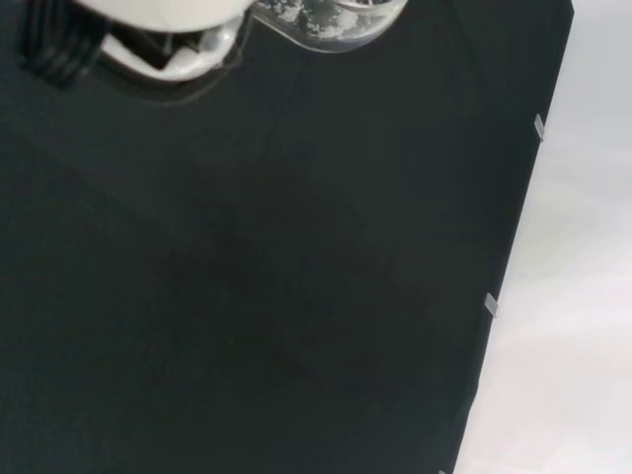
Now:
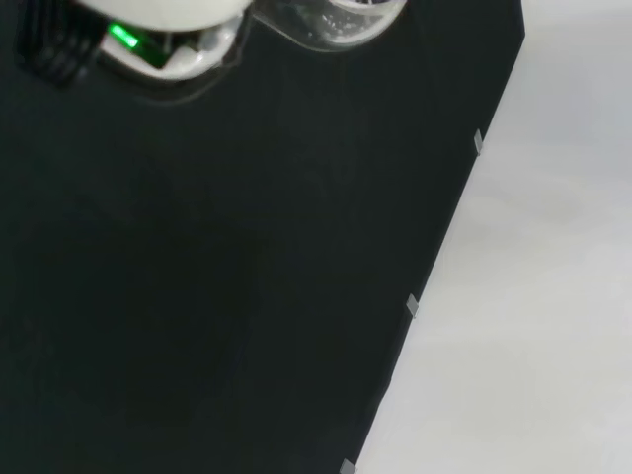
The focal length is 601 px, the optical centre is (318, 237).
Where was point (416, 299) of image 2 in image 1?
[494, 298]
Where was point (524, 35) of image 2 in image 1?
[573, 13]
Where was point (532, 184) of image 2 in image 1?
[603, 164]
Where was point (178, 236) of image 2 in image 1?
[243, 255]
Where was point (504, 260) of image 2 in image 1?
[583, 247]
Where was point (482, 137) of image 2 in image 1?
[543, 122]
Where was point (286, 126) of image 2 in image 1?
[337, 135]
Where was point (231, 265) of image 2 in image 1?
[298, 279]
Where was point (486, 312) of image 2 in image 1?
[571, 304]
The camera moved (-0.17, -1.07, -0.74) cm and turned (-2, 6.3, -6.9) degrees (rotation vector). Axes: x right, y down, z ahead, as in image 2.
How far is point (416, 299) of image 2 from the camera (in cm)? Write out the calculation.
Same point in image 1: (494, 298)
Lens distortion: small
Without the rotation = (494, 298) rotated by (2, -6.3, 6.9) degrees = (417, 292)
Shift in y = 292 − 299 = -7 px, too small to triangulate
Depth by eye ≈ 86.8 cm
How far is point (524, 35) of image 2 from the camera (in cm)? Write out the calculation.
Same point in image 1: (573, 13)
Lens distortion: small
Without the rotation = (573, 13) rotated by (2, -6.3, 6.9) degrees = (526, 26)
Shift in y = 26 − 35 = -9 px, too small to triangulate
Depth by eye ≈ 106.0 cm
